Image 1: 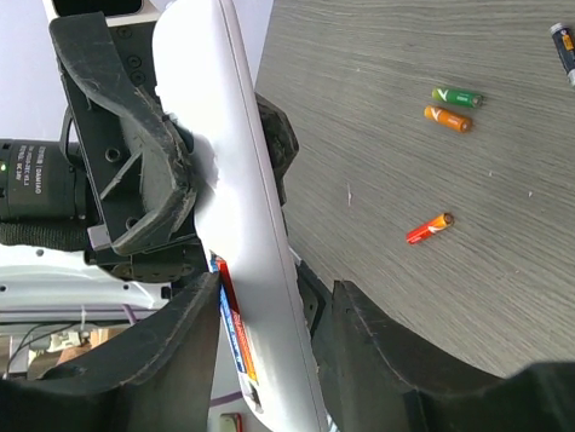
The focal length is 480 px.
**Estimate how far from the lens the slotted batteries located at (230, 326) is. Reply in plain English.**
The depth is 15.0 cm.

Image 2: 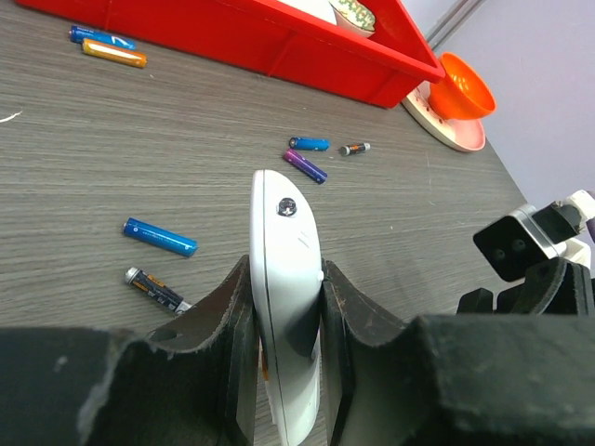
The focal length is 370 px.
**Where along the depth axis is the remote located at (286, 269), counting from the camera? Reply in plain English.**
Its depth is about 9.7 cm.

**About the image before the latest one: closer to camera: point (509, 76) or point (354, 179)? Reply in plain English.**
Point (509, 76) is closer to the camera.

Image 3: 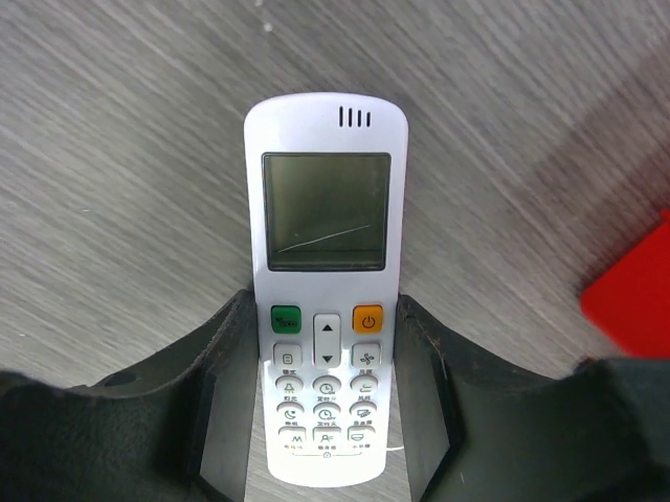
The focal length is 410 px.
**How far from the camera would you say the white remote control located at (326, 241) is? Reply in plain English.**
Somewhere near 12.1 cm.

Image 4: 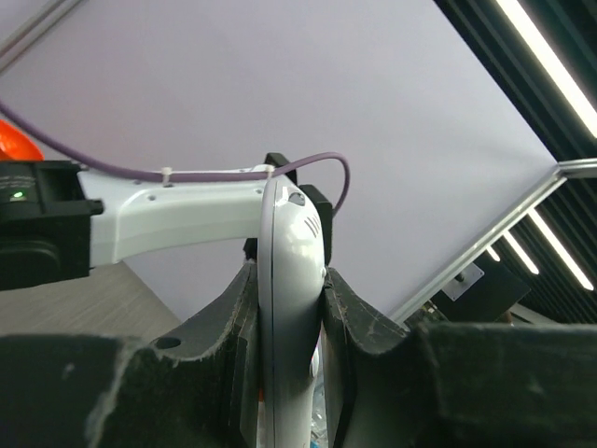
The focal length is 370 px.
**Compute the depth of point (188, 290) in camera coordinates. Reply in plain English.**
Approximately 85.5 cm.

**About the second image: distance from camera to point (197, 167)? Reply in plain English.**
It's about 26.6 cm away.

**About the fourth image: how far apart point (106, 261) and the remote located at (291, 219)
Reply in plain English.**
The distance is about 20.5 cm.

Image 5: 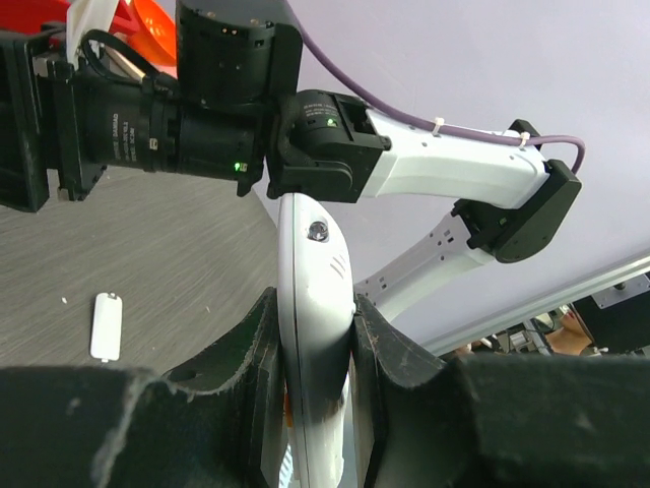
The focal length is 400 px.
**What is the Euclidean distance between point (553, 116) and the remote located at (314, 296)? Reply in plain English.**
About 81.4 cm.

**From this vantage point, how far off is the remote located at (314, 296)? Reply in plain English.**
Maybe 9.3 cm.

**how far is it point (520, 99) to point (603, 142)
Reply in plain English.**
About 17.9 cm.

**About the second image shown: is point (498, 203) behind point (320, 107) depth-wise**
yep

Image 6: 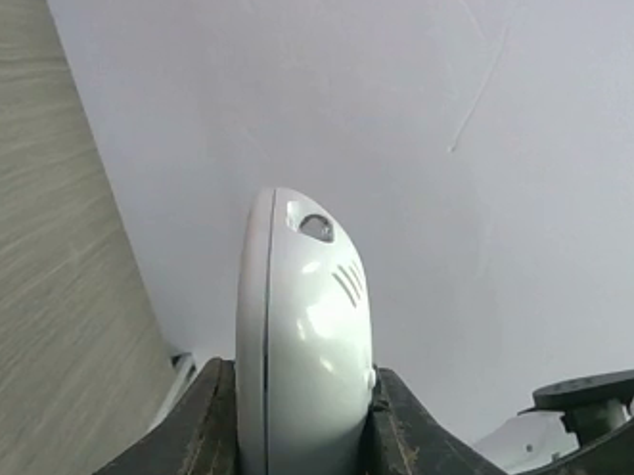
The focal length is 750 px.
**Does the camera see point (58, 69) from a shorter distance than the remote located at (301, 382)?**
nope

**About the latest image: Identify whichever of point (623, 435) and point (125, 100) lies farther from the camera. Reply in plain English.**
It's point (125, 100).

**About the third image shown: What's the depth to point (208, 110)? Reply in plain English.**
About 12.8 cm from the camera.

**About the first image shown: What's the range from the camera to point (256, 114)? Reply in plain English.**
It's roughly 12.6 cm from the lens.

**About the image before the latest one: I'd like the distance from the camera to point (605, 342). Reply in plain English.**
I'd estimate 90.3 cm.

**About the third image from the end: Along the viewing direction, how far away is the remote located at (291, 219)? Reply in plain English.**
Maybe 10.3 cm.

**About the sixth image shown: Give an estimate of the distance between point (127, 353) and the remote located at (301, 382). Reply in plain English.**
About 52.3 cm apart.

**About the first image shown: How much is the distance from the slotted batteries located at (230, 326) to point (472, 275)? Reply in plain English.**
Best guess: 23.0 cm.

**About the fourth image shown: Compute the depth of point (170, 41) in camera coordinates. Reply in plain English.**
The depth is 78.1 cm.

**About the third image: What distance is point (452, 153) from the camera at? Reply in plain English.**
Its depth is about 14.1 cm.

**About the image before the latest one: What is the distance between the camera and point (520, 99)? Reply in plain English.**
Somewhere near 73.5 cm.

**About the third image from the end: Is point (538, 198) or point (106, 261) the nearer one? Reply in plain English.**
The nearer one is point (106, 261).

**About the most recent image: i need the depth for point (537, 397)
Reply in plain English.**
It's about 55.6 cm away.

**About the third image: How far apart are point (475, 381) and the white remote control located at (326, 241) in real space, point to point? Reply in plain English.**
About 6.3 cm, straight-line.

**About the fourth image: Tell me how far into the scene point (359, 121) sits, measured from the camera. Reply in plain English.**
Depth: 83.4 cm.

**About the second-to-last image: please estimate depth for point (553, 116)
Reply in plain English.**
About 73.7 cm from the camera.

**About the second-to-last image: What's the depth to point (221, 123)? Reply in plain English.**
25.5 cm or so.

